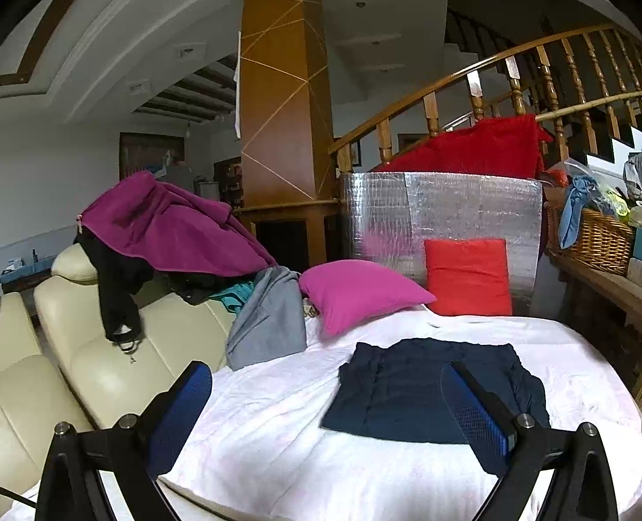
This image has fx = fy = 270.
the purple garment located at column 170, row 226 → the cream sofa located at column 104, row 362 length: 42.8cm
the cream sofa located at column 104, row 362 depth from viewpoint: 46.1cm
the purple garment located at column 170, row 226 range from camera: 70.9cm
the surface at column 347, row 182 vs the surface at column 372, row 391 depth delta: 77.2cm
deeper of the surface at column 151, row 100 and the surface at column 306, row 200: the surface at column 151, row 100
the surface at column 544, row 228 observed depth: 95.3cm
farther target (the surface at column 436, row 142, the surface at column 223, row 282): the surface at column 436, row 142
